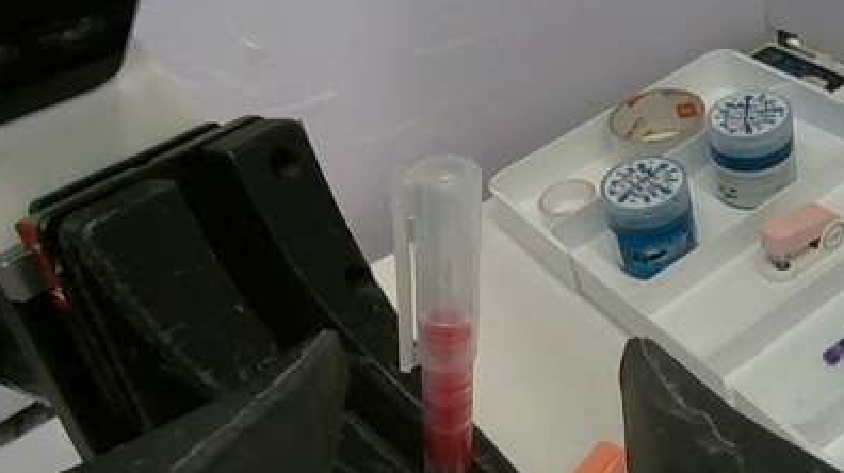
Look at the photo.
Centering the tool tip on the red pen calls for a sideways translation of 0.6 cm left.
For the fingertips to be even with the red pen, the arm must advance 1.3 cm.
